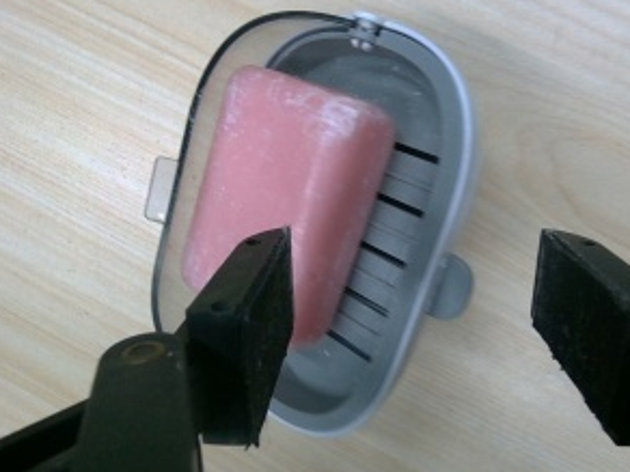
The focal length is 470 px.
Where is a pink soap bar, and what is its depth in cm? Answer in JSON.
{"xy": [303, 143], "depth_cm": 13.9}
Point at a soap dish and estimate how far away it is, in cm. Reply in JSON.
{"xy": [357, 54], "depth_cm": 15.6}
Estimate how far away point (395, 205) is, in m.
0.153
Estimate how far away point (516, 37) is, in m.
0.173
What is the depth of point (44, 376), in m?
0.229
